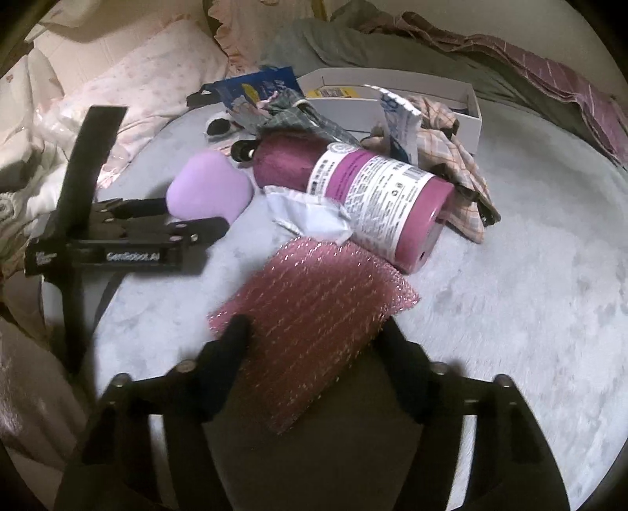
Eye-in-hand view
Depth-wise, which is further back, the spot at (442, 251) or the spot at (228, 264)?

The spot at (228, 264).

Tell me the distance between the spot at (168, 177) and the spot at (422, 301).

32.4 cm.

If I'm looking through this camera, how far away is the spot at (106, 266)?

10.4 cm.

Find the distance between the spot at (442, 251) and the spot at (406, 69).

39.2 cm.

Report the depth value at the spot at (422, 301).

12.0 cm.

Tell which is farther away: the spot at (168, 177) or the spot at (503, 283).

The spot at (168, 177).

